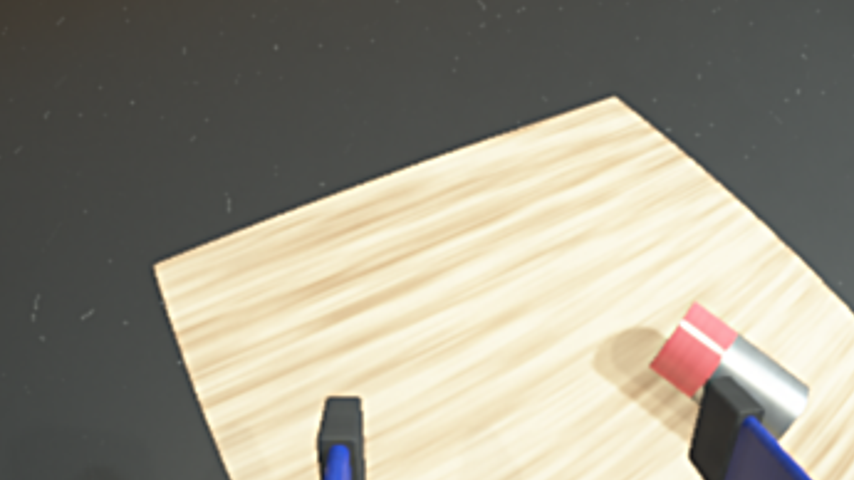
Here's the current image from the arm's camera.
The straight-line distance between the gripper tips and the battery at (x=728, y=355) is 11.0cm.
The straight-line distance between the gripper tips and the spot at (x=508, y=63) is 30.3cm.
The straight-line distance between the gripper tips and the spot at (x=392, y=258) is 14.2cm.
